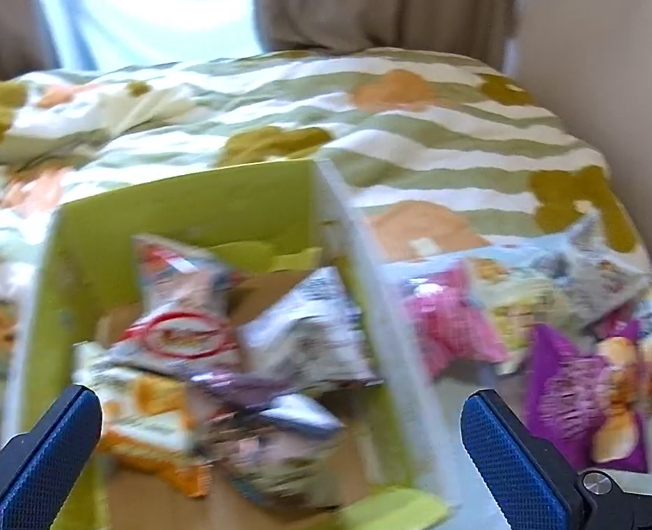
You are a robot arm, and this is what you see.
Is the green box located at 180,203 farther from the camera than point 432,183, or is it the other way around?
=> Point 432,183.
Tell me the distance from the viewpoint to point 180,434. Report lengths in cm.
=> 28 cm.
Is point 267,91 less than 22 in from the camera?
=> No.
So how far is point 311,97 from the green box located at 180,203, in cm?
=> 74 cm.
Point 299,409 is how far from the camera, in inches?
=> 9 in.
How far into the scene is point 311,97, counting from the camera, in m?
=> 1.01 m.
